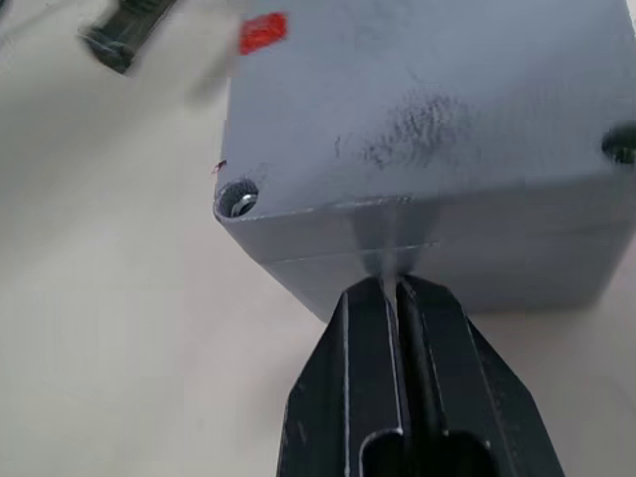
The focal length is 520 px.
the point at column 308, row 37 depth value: 0.10 metres
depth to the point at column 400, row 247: 0.09 metres
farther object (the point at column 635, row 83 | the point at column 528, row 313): the point at column 528, row 313
